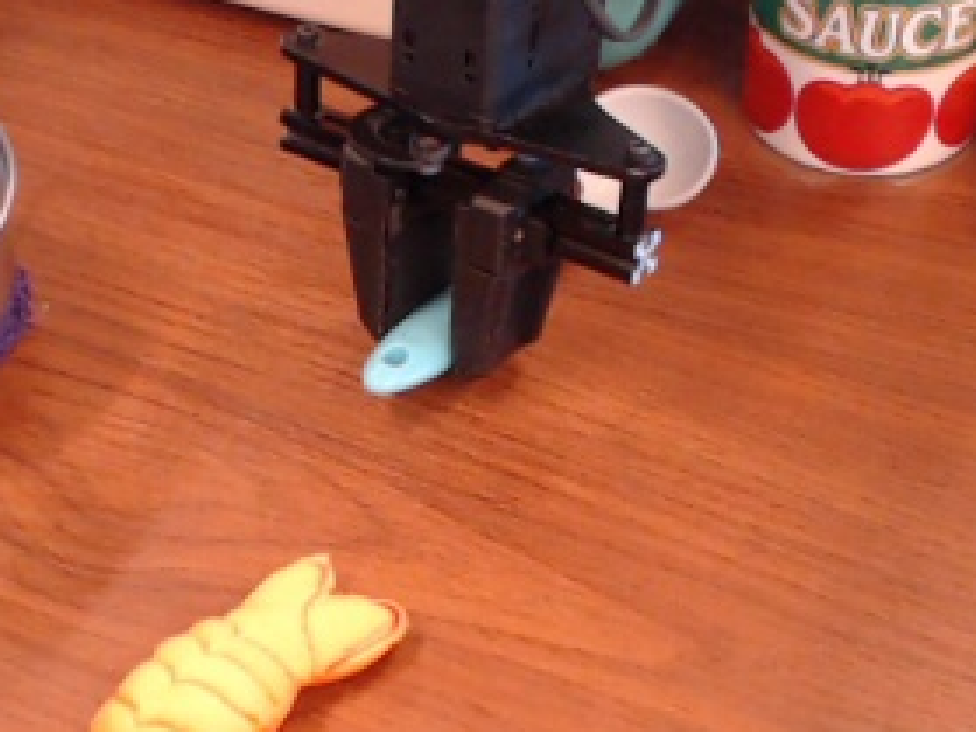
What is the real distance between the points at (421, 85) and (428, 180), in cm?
2.7
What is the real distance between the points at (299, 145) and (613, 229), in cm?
8.8
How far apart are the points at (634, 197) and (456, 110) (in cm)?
4.4
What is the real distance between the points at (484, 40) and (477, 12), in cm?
0.6
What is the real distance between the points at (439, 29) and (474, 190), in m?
0.040
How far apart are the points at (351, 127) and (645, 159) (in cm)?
8.1
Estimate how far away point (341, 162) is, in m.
0.505
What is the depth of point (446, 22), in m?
0.458
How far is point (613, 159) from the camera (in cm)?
45.5
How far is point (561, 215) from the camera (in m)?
0.473
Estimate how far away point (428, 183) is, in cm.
49.2
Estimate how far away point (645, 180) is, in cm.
45.9
